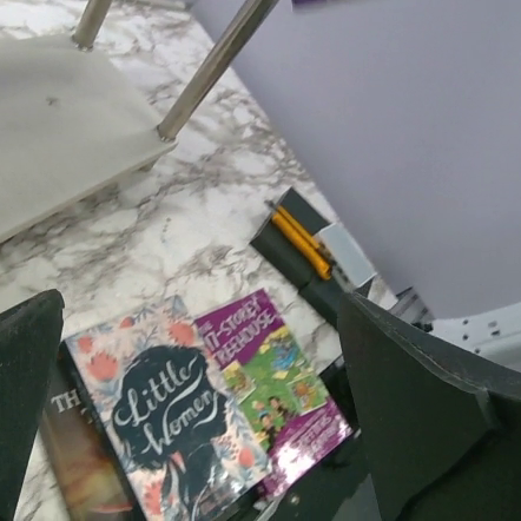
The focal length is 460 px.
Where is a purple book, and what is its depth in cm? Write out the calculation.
Pixel: (299, 426)
Edge pixels: (237, 301), (310, 467)
Apparent span = √((310 - 237)² + (467 - 301)²) = 181 px
Physical span ≈ 19.8 cm
Depth = focal length · physical span / apparent span = 460 · 19.8 / 181 = 50.3 cm
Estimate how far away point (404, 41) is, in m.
0.748
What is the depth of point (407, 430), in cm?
9.5
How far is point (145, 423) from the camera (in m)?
0.411
